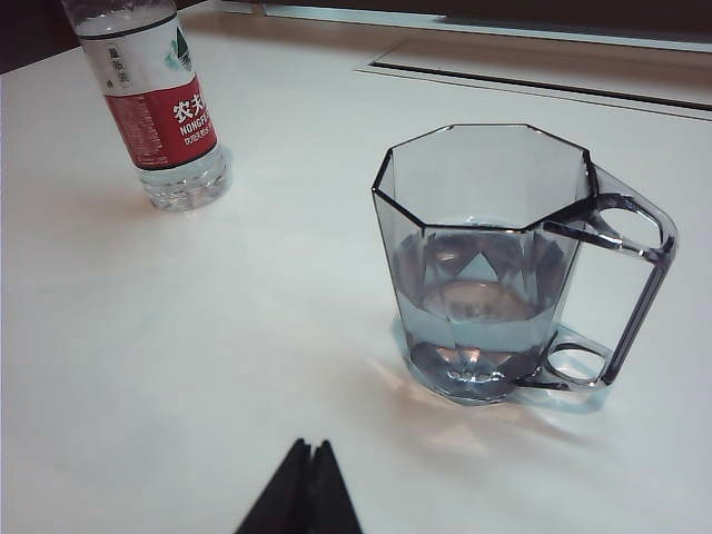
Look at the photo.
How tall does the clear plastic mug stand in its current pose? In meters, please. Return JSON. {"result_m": 0.104}
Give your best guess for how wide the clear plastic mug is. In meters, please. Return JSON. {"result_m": 0.098}
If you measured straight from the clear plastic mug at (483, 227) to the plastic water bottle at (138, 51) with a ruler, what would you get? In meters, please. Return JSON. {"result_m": 0.263}
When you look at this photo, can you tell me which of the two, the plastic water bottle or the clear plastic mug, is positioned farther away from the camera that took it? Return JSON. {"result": "plastic water bottle"}
